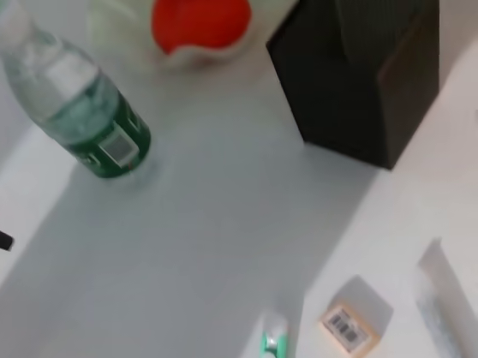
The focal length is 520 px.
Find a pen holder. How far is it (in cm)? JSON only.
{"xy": [367, 77], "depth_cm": 28.0}
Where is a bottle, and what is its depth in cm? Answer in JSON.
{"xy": [76, 103], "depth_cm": 35.0}
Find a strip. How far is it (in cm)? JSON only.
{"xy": [448, 300], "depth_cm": 30.9}
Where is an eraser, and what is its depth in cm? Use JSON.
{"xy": [349, 327], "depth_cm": 31.1}
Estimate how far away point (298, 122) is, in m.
0.37
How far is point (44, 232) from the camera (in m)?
0.45
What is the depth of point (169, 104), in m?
0.47
